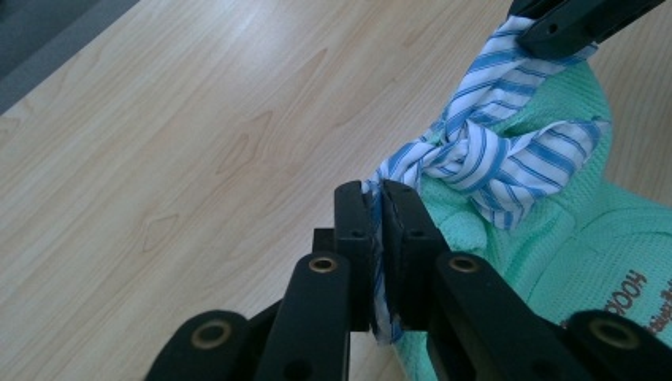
Between the surface at (305, 46) and the surface at (477, 207), the object deeper in the scene is the surface at (305, 46).
By my estimate, the surface at (393, 110) is 24.7 cm from the camera.
Relative to the camera, the surface at (381, 151) sits at a depth of 23.5 cm.
In this image, the depth of the surface at (444, 29) is roughly 27.3 cm.
The surface at (381, 151) and the surface at (444, 91) are 6.8 cm apart.
The front-to-back separation from the surface at (94, 297) back to the surface at (444, 91) is 3.9 cm.
The distance from the surface at (477, 207) to the surface at (305, 46) is 21.3 cm.
